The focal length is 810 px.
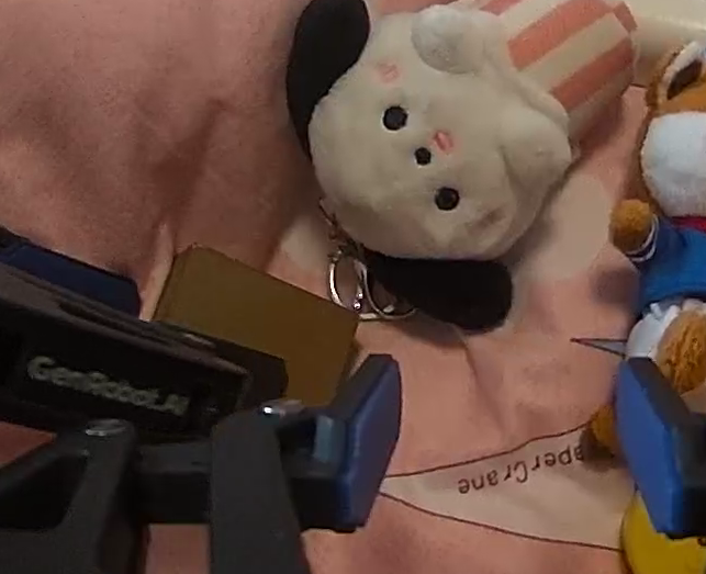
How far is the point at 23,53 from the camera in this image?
223mm

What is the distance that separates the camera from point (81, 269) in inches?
9.22

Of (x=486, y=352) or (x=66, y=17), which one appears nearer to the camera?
(x=66, y=17)

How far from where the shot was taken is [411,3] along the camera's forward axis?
0.943 ft

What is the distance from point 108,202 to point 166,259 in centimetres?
2.9

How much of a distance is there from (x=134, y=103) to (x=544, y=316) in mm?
143

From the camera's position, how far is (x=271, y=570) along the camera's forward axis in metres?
0.07

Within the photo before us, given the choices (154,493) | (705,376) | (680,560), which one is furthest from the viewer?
(680,560)

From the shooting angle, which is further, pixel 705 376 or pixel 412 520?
pixel 412 520

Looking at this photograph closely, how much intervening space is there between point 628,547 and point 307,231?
6.17 inches

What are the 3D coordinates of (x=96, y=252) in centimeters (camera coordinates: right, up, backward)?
(-8.1, 0.9, -24.9)

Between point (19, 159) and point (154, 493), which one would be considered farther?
point (19, 159)

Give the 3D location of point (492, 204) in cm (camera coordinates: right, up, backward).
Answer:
(4.1, 2.4, -24.0)

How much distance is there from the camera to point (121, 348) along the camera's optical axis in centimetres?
14.3

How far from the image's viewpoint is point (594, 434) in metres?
0.24

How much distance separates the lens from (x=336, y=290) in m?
0.29

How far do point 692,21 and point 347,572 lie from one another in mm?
222

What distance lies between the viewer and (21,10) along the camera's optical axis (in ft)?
0.73

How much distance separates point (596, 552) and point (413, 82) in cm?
15.5

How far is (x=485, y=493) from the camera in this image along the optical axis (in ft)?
0.82

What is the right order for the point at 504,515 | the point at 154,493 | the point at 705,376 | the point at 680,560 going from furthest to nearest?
the point at 504,515
the point at 680,560
the point at 705,376
the point at 154,493

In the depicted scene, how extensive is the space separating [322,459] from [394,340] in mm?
180

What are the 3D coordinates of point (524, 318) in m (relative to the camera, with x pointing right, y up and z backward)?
(0.054, -0.010, -0.259)
